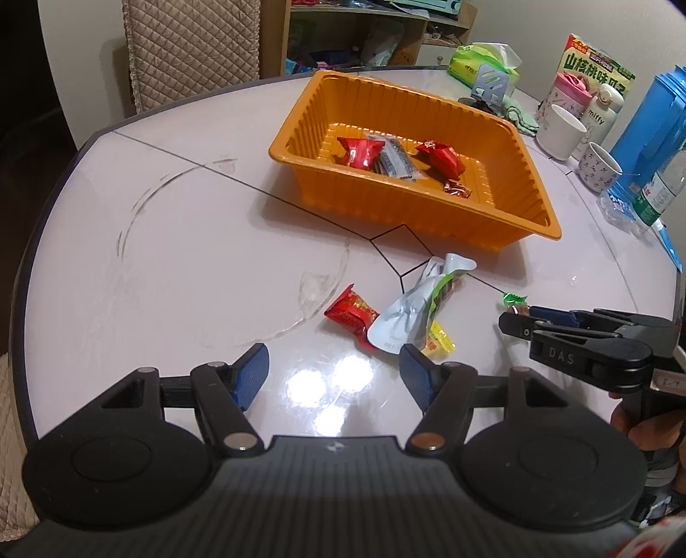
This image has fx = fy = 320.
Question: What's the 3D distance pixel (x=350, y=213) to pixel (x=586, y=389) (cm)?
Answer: 30.7 centimetres

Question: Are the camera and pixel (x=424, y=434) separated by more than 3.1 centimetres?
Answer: yep

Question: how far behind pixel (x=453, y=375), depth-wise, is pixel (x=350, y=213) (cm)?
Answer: Depth difference is 21.4 centimetres.

